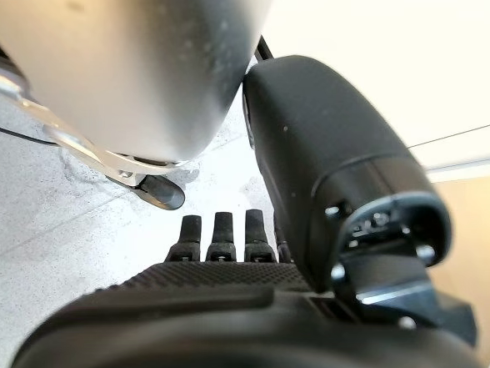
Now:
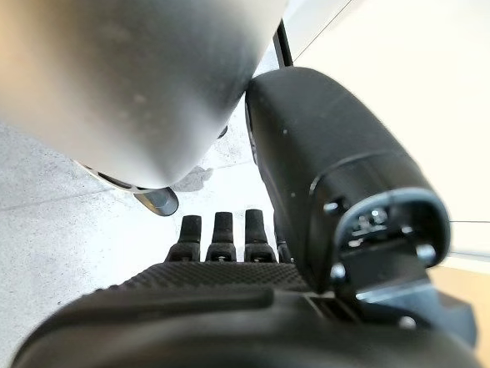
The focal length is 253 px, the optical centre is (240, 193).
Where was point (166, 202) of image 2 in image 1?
[172, 196]
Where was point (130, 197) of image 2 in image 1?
[136, 200]
